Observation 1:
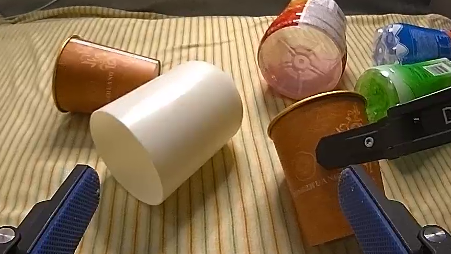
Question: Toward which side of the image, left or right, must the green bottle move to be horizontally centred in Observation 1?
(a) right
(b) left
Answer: b

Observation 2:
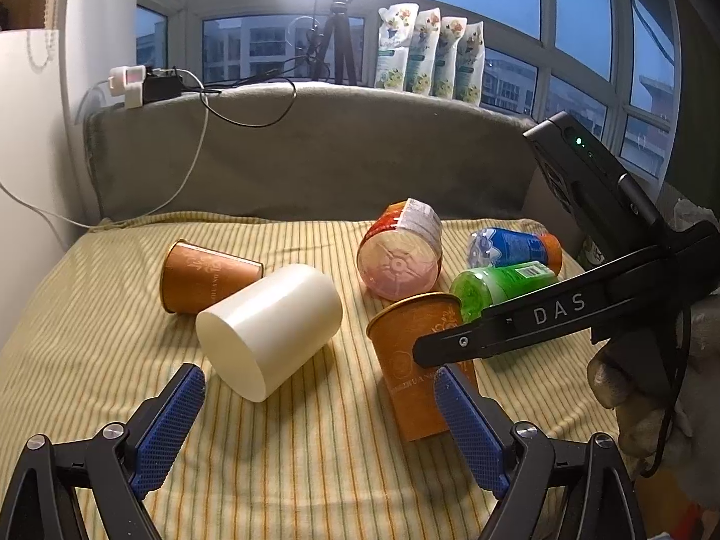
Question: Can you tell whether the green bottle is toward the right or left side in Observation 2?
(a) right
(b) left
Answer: a

